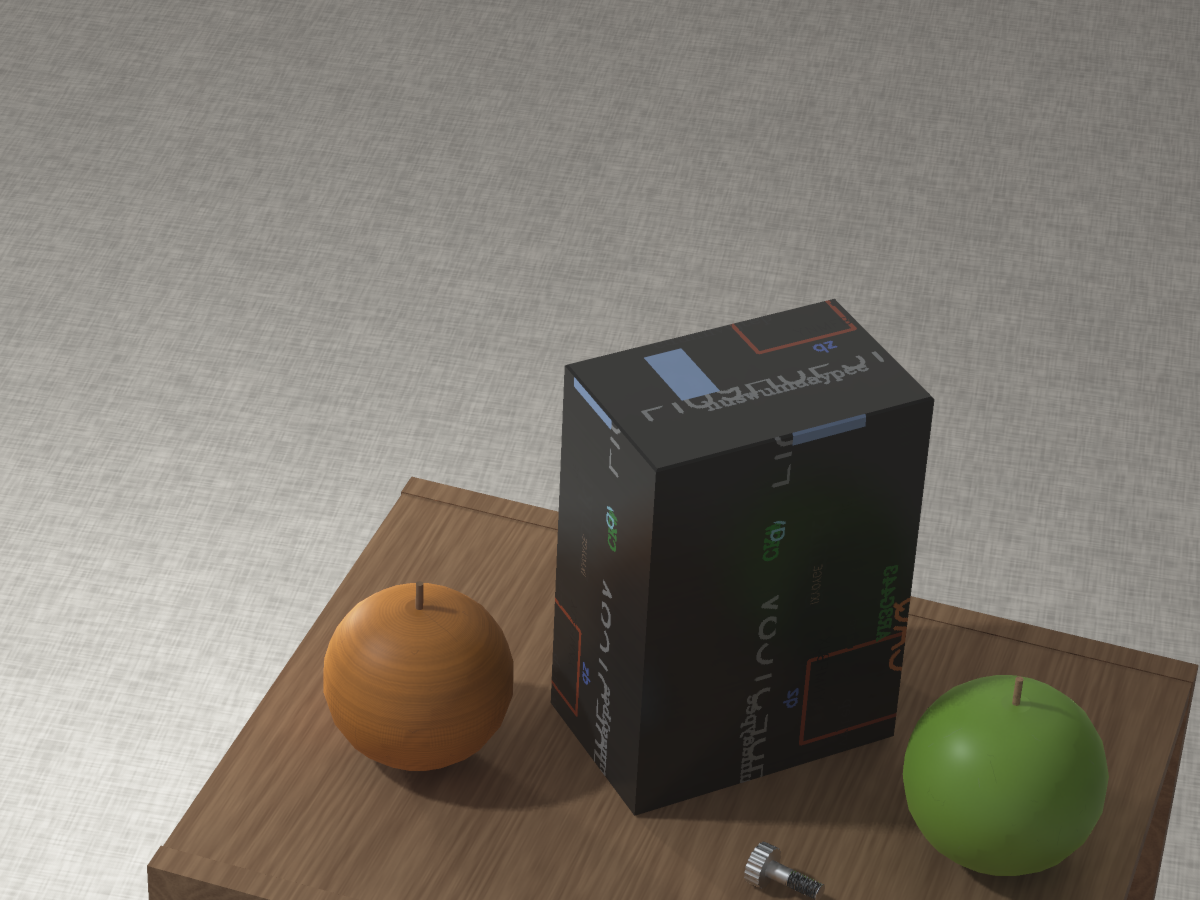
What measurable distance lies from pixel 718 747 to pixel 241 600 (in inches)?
37.00

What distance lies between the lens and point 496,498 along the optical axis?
1.24 m

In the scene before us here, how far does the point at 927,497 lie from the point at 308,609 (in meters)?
0.41

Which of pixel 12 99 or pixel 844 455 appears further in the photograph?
pixel 12 99

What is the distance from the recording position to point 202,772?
1.87 m

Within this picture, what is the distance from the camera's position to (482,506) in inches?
48.70

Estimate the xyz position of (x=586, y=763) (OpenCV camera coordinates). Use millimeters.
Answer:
(-5, 107, 1121)

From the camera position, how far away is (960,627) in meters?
1.19

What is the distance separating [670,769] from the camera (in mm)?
1095

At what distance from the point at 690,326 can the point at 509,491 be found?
0.23m

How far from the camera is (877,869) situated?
1.08m

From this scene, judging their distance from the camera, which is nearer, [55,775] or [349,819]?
[349,819]

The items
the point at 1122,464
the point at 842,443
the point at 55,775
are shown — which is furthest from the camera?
the point at 1122,464

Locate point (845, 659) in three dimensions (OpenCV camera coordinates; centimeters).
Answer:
(8.2, 7.0, 110.5)

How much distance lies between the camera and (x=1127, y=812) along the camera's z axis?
3.648 ft

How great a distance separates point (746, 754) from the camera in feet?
3.63

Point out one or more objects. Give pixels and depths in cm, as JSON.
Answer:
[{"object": "box", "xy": [735, 551], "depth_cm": 105.2}]

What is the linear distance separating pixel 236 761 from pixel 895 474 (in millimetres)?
244
